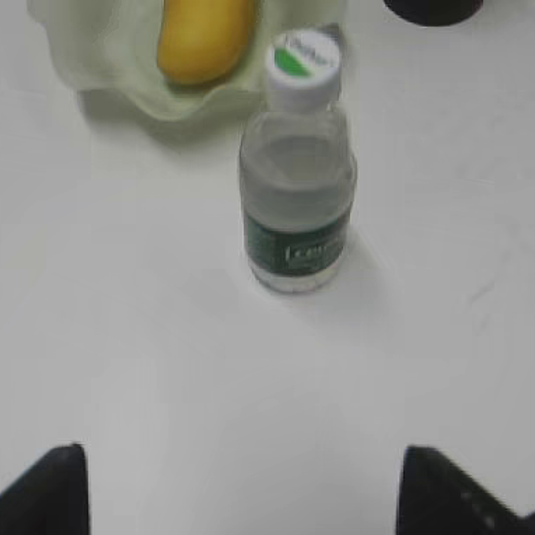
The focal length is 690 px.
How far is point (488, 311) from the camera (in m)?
0.407
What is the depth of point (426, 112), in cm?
47.1
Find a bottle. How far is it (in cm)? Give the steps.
Position in the image: (296, 164)
Edges: (240, 161), (355, 161)
Apparent span = 355 - 240 = 115 px
True span ~ 5.4 cm
Distance = focal length * true span / apparent span = 690 * 5.4 / 115 = 32.4 cm
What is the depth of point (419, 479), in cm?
10.5
